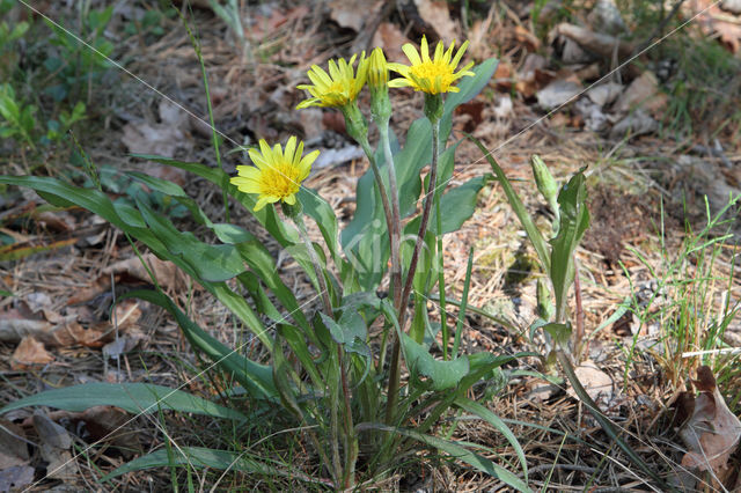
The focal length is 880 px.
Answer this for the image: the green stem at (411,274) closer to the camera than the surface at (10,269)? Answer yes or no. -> yes
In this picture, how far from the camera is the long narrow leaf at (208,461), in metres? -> approximately 0.381 metres
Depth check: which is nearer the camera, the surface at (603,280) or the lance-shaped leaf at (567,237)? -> the lance-shaped leaf at (567,237)
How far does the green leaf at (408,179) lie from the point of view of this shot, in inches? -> approximately 16.7 inches
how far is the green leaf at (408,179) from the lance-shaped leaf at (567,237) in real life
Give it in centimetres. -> approximately 8.1 centimetres
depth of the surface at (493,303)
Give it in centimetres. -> approximately 48.8 centimetres
